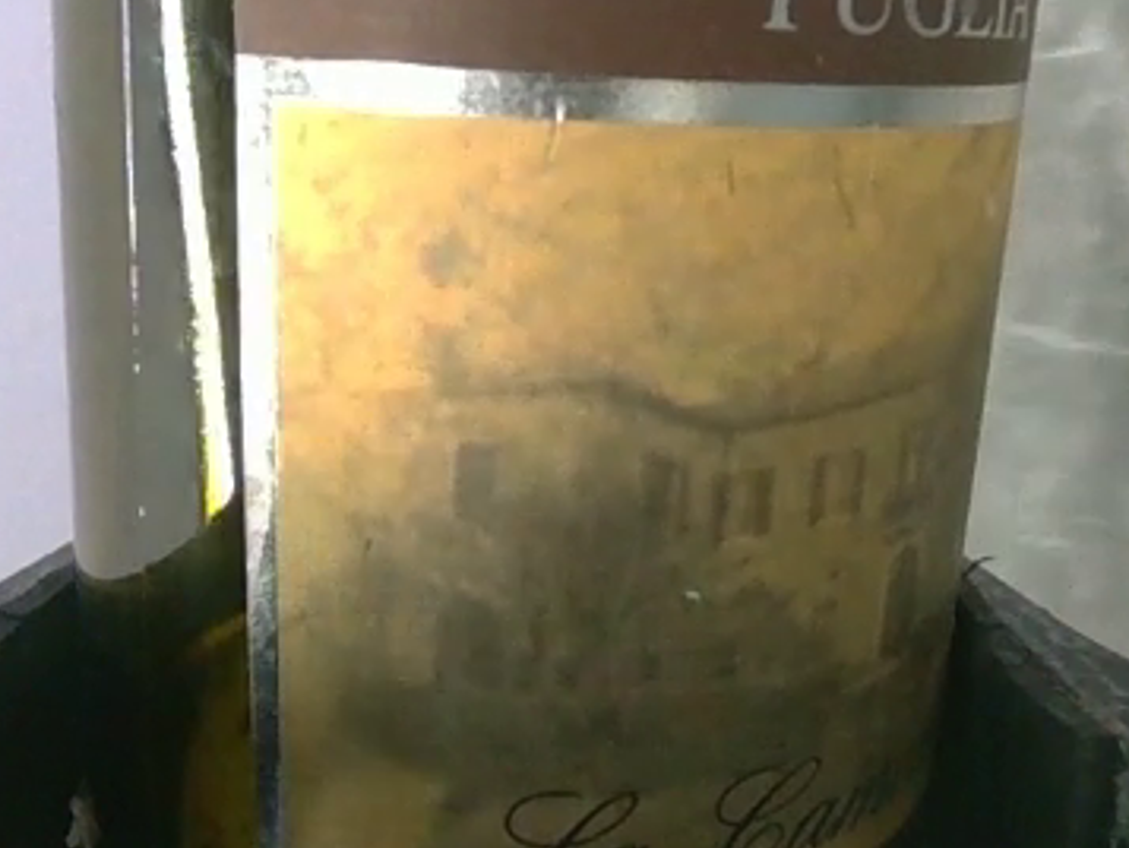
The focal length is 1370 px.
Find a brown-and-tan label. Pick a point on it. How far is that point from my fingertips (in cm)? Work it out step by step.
Where the fingertips would meet: at (528, 555), depth ≈ 14.9 cm
Brown-and-tan label: at (640, 479), depth ≈ 8.3 cm
Ahead = object depth − fingertip depth = 8.3 − 14.9 = -6.6 cm
Right of the fingertips ≈ 0.9 cm
Down from the fingertips ≈ -1.2 cm
Total distance = √(ahead² + right² + down²) = √((-6.6)² + 0.9² + (-1.2)²) = 6.8 cm
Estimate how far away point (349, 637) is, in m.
0.085
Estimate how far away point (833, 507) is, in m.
0.089
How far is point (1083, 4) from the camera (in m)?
0.565
